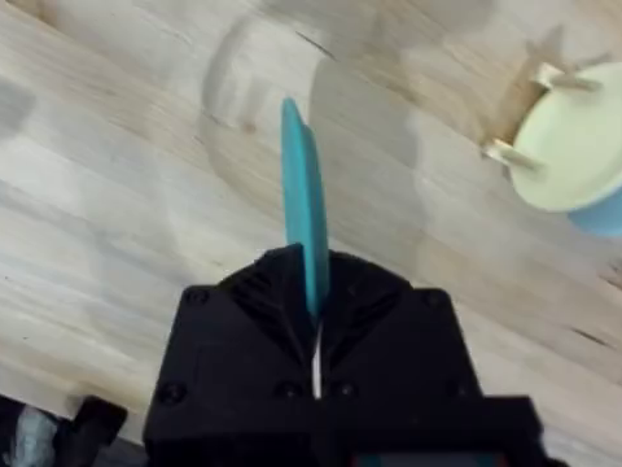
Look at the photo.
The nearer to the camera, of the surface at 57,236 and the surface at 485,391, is the surface at 57,236.
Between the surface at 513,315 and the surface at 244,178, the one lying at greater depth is the surface at 513,315.
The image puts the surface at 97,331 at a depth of 46.4 centimetres.
